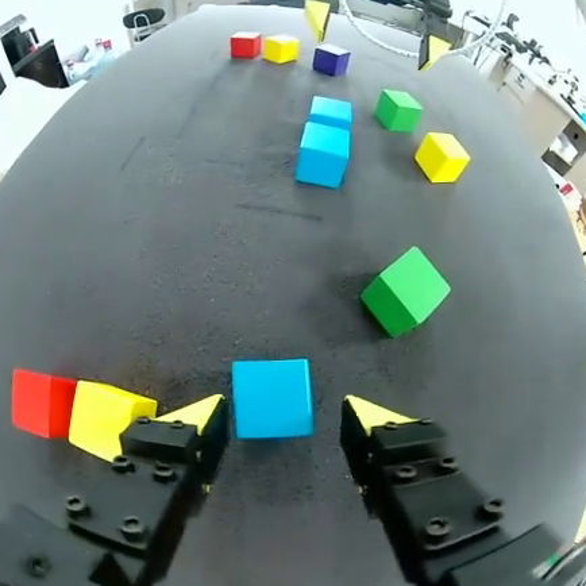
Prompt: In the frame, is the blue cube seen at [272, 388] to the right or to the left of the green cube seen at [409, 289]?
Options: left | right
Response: left

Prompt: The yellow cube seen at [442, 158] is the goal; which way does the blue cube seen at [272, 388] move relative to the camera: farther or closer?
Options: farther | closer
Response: farther

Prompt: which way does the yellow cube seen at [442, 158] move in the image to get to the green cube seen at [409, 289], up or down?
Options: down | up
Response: down

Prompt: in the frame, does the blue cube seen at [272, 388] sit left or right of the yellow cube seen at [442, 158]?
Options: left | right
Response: left

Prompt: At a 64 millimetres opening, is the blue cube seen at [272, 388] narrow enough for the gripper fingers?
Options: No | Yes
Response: Yes

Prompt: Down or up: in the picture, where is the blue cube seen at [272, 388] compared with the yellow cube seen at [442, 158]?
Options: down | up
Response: down

